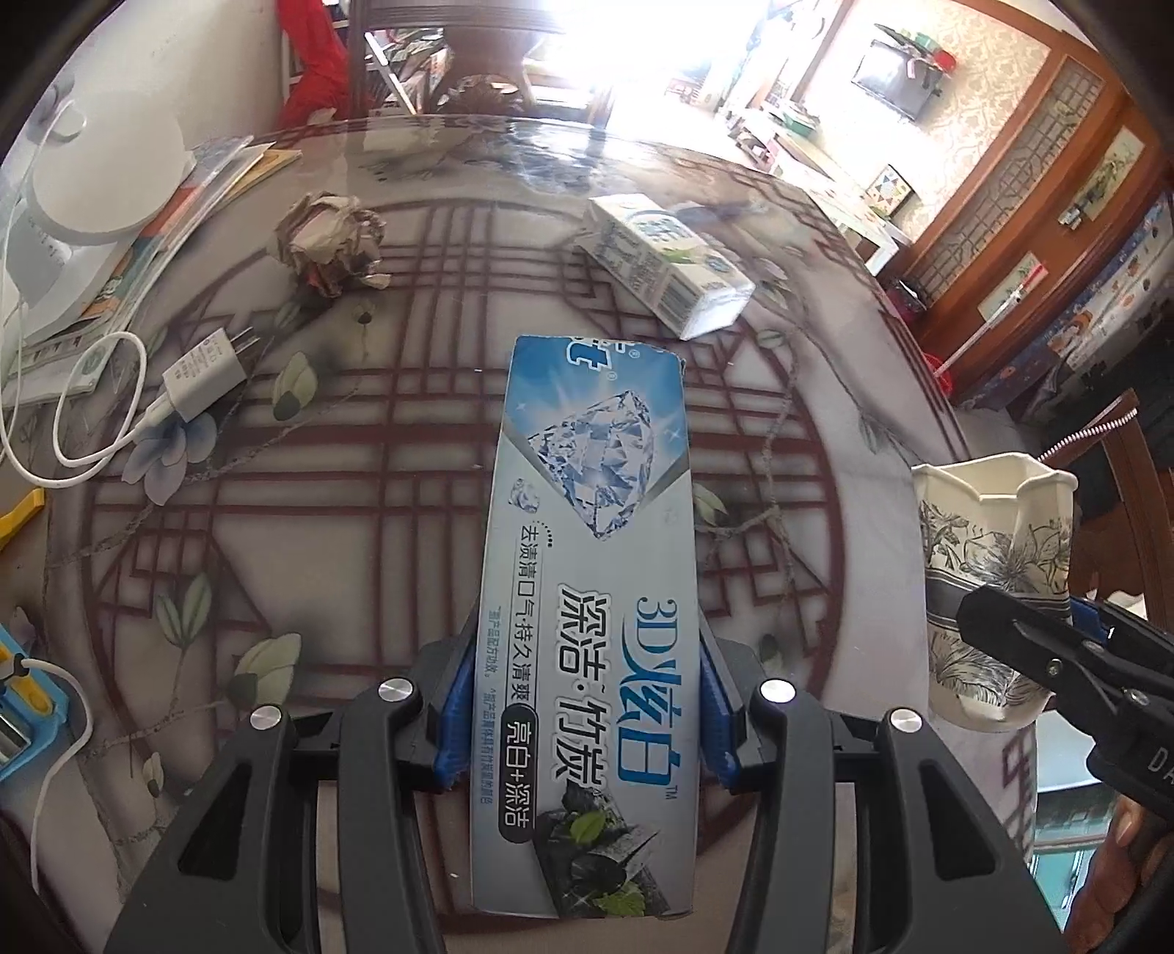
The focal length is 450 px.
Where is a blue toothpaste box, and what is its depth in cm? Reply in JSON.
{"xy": [585, 704], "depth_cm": 8.3}
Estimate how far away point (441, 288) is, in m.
0.232
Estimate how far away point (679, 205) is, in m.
0.347
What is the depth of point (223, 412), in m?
0.169
